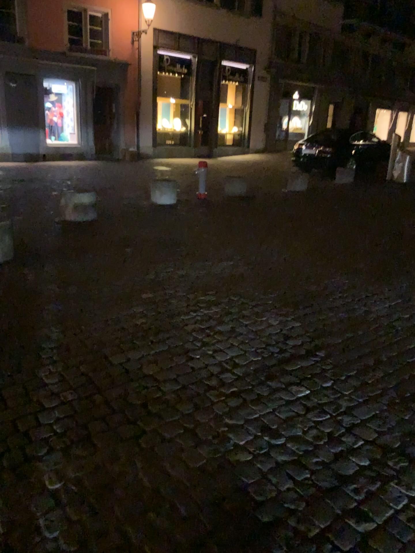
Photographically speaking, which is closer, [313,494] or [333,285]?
[313,494]

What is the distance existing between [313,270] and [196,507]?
301 cm

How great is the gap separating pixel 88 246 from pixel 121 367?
2.58 metres

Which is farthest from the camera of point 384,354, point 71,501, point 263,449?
point 384,354

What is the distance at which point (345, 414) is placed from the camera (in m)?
2.22

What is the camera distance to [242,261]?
15.0 feet

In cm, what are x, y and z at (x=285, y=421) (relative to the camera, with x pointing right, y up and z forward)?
(37, -71, 216)

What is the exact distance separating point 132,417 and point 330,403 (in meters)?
0.98

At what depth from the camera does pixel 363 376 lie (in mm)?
2562

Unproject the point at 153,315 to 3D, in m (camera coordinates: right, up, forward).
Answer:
(-0.38, -0.32, 3.26)

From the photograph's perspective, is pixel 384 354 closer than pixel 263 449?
No

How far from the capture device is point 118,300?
3.51 metres

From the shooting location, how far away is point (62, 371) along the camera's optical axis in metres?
2.53

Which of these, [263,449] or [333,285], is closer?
[263,449]

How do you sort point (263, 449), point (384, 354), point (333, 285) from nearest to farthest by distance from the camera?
point (263, 449)
point (384, 354)
point (333, 285)

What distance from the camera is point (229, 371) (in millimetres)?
2578

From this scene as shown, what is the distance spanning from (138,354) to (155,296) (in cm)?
94

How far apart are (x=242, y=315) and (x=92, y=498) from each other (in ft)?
5.98

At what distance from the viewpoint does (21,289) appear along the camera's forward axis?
3.71 meters

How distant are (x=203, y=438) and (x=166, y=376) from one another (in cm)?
55

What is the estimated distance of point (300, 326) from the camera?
3.15 m

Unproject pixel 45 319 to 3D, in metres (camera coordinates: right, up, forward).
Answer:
(-1.10, -0.34, 3.16)

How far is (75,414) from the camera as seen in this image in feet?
7.11
